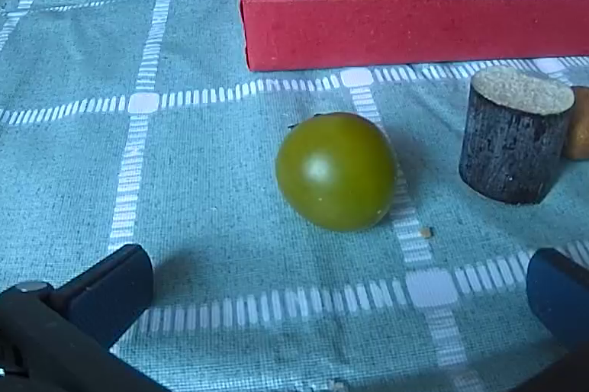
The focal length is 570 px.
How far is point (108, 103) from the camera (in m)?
0.225
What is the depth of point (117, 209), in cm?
17.7
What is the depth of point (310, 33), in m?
0.229
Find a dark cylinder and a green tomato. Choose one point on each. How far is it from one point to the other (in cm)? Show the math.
Dark cylinder: pixel (511, 158), depth ≈ 17.2 cm
Green tomato: pixel (333, 161), depth ≈ 15.5 cm
Difference across the image ≈ 5.5 cm
Depth difference = 17.2 − 15.5 = 1.7 cm
Distance = √(difference across the image² + depth difference²) = √(5.5² + 1.7²) = 5.8 cm
